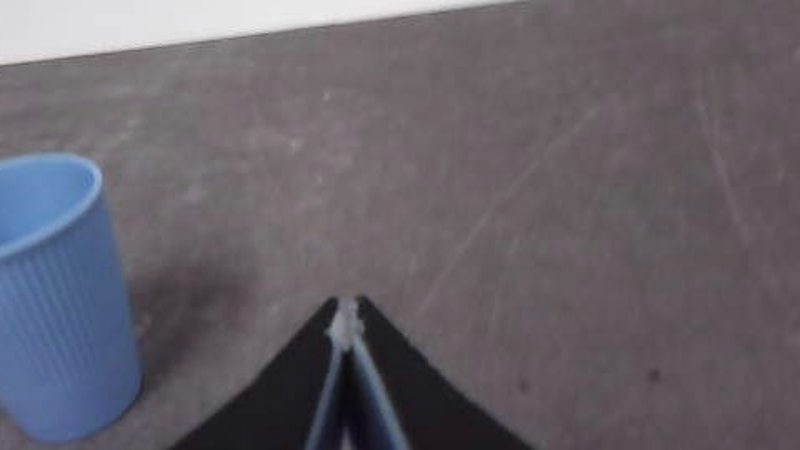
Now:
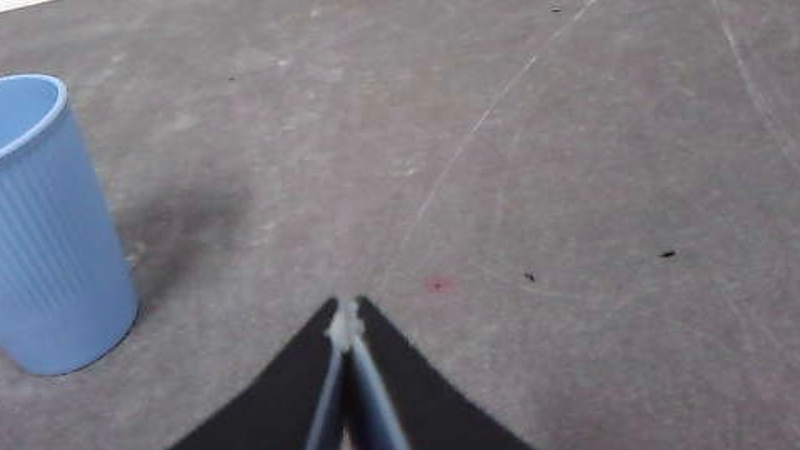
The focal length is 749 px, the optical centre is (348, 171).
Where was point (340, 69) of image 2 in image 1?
[349, 157]
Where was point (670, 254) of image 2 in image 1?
[656, 376]
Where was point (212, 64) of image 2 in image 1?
[225, 138]
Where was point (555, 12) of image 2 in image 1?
[556, 122]
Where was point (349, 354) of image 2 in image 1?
on the gripper
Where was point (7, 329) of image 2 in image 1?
[19, 397]
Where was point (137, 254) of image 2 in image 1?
[143, 326]
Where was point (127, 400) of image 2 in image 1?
out of view
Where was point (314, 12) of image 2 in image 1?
[326, 97]
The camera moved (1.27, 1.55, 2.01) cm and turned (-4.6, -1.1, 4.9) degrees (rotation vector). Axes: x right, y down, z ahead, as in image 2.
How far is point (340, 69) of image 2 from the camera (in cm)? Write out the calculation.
Same point in image 1: (349, 157)
Lens distortion: small
Without the rotation = (349, 157) rotated by (4.6, 1.1, -4.9) degrees = (360, 96)
Shift in y = 96 - 69 = 27 px
Pixels from centre = 96 - 171 = -75 px
Depth = (focal length × move down - pixels from centre × move ahead) / shift = (749 × 1.55 - (-75) × 2.01) / 27 = (1160.95 - (-150.75)) / 27 = 1311.7 / 27 = 48.6 cm
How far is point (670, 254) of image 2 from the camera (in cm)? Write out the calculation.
Same point in image 1: (656, 376)
Lens distortion: small
Without the rotation = (656, 376) rotated by (4.6, 1.1, -4.9) degrees = (681, 287)
Shift in y = 287 - 254 = 33 px
Pixels from centre = 287 - 171 = 116 px
Depth = (focal length × move down - pixels from centre × move ahead) / shift = (749 × 1.55 - 116 × 2.01) / 33 = (1160.95 - 233.16) / 33 = 927.79 / 33 = 28.1 cm
